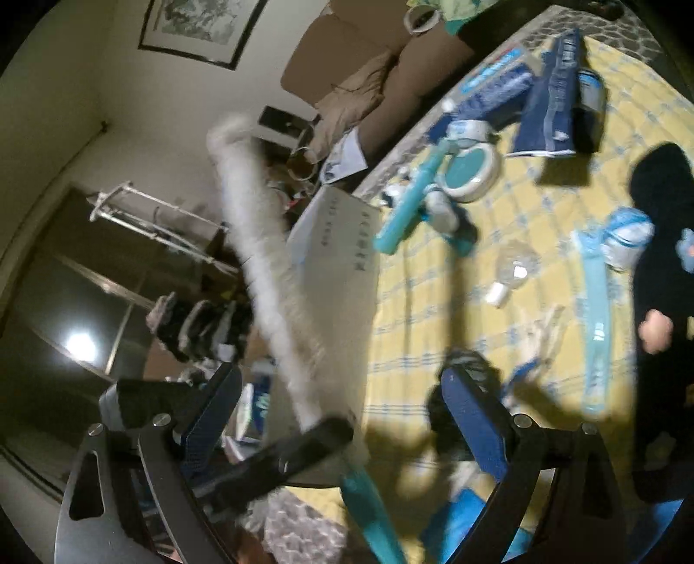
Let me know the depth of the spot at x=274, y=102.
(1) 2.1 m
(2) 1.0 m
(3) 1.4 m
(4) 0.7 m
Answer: (3)
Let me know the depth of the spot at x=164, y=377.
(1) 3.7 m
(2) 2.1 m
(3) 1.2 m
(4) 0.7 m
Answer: (3)
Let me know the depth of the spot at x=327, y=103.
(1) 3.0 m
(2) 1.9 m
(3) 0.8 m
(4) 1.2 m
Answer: (4)
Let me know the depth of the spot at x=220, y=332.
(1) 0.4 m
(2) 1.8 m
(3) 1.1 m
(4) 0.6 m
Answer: (3)
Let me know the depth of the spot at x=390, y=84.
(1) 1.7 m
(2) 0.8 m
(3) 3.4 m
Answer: (2)
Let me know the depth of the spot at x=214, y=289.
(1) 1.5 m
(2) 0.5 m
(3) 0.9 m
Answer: (1)
